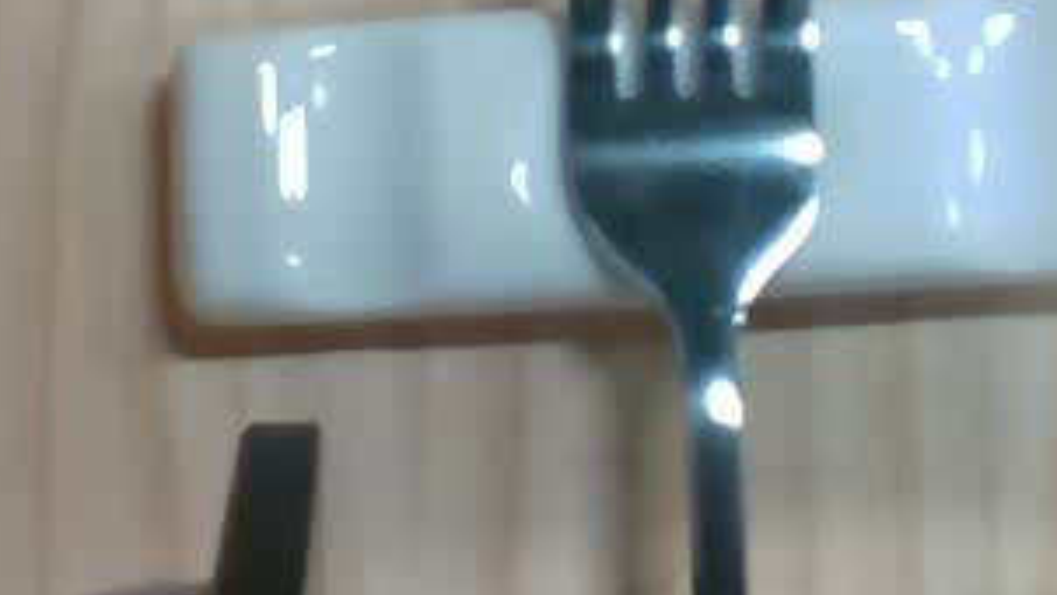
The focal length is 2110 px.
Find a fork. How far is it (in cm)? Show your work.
Pixel: (694, 152)
Edges: (589, 240), (806, 232)
Span in the image = √((806 - 589)² + (240 - 232)²) = 217 px
Real span ≈ 2.3 cm
Depth = focal length × real span / span in the image = 2110 × 2.3 / 217 = 22.4 cm
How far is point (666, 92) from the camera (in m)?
0.227
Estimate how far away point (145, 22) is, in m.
0.244
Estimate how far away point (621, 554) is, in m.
0.228
